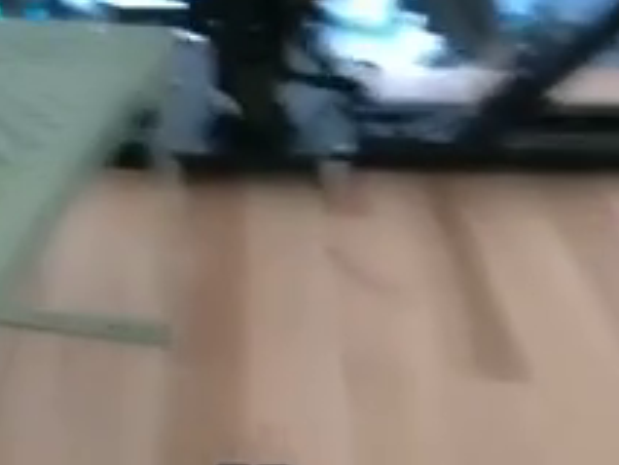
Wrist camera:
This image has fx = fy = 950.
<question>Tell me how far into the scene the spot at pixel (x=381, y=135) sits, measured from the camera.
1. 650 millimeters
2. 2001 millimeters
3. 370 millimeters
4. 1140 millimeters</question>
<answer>1. 650 millimeters</answer>
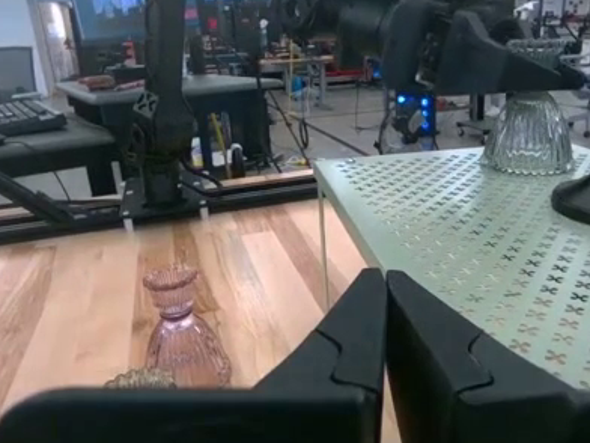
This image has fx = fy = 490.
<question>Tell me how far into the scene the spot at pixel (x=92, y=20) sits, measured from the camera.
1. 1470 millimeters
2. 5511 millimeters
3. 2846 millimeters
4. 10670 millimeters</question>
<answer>1. 1470 millimeters</answer>
